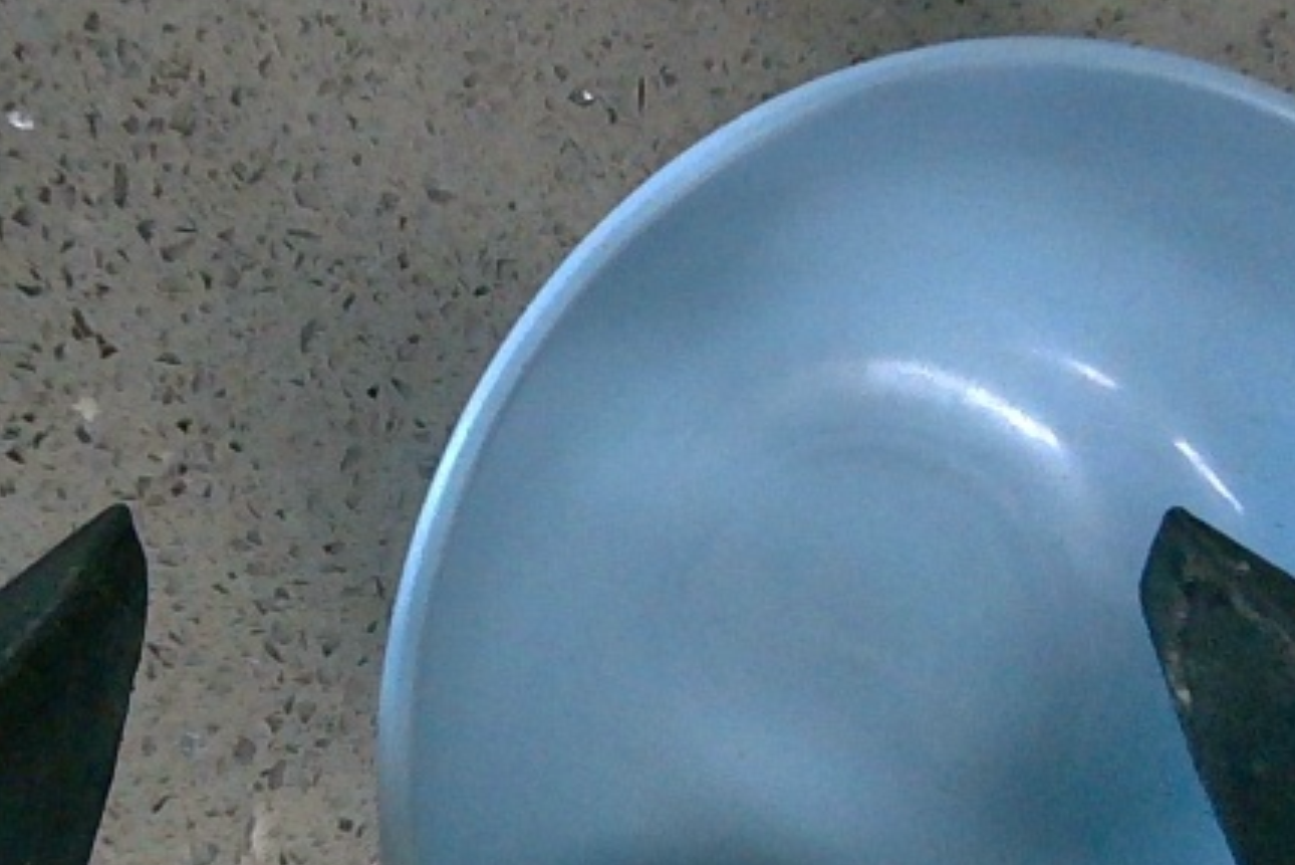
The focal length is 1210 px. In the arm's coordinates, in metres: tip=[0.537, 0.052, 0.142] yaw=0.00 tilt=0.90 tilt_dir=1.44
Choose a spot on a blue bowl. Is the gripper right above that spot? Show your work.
Blue bowl: pixel (775, 700)
Where the gripper would land: (534, 609)
Gap right in the image ≈ 0.034 m
Gap up in the image ≈ -0.009 m
Image right, in the arm's axes = (cos(yaw), sin(yaw)) = (cos(0.00), sin(0.00)) = (1.000, 0.000)
Image up, in the arm's axes = (-sin(yaw), cos(yaw)) = (0.000, 1.000)
Move = gap right × image right + gap up × image up = 0.034 × (1.000, 0.000) + (-0.009) × (0.000, 1.000) = (0.034, -0.009) m
Target = tip + move = (0.537, 0.052) + (0.034, -0.009) = (0.571, 0.043) m
Distance to move = √(0.034² + (-0.009)²) = 0.035 m
Lined up (within 0.02 m)? 0.035 ≥ 0.02, so no
